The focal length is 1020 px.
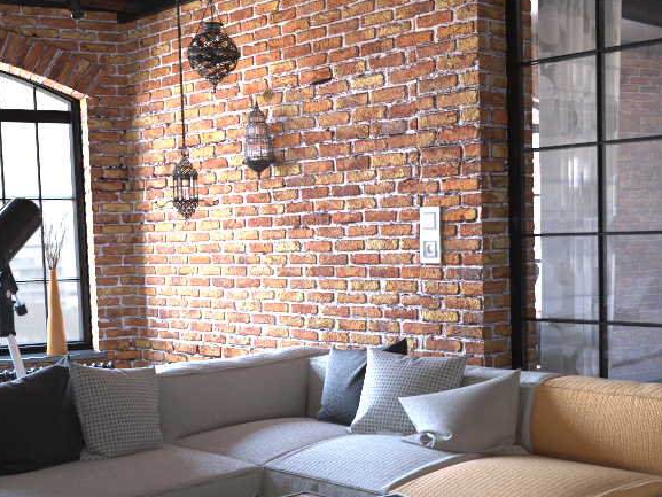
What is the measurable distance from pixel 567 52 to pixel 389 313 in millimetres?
1467

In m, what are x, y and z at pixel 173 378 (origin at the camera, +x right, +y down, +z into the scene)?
(-0.67, 0.56, 4.39)

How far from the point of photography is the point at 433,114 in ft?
15.2

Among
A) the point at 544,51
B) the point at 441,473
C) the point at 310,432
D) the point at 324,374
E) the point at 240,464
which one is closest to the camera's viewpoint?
the point at 441,473

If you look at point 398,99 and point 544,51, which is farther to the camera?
point 398,99

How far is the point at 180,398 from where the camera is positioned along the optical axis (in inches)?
172

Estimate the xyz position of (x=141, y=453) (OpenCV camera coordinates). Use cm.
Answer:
(-72, 78, 390)

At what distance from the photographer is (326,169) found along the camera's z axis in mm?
5196

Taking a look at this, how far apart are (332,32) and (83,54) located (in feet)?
6.86

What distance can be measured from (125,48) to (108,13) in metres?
0.24

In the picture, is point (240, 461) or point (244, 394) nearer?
point (240, 461)

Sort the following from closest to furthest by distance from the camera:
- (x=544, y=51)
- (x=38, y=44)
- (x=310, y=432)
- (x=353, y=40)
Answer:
1. (x=310, y=432)
2. (x=544, y=51)
3. (x=353, y=40)
4. (x=38, y=44)

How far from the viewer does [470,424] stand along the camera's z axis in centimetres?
368

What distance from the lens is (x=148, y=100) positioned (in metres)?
6.44

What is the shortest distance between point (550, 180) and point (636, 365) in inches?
34.9

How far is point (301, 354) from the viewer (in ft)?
16.1

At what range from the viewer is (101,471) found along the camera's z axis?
3629 mm

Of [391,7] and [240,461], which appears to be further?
[391,7]

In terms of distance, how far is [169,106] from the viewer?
20.6ft

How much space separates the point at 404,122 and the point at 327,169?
583 millimetres

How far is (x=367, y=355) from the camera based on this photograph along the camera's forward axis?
14.4ft

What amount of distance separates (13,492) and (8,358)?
3083mm

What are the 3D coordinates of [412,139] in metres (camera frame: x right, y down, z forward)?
(0.38, -0.50, 4.73)
